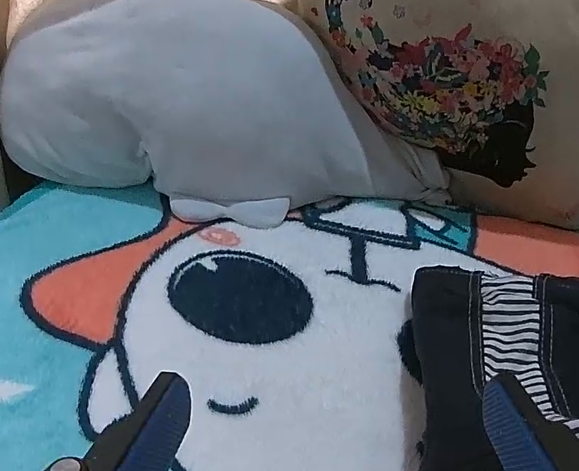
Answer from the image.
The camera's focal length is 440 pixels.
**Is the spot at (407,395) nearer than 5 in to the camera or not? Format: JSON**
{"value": false}

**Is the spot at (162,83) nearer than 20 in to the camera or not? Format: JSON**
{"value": true}

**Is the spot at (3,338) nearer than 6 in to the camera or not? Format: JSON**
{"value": false}

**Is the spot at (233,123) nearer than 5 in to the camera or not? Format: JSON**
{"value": false}

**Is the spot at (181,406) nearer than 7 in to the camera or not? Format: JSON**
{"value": true}

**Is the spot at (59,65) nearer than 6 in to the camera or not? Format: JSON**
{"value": false}

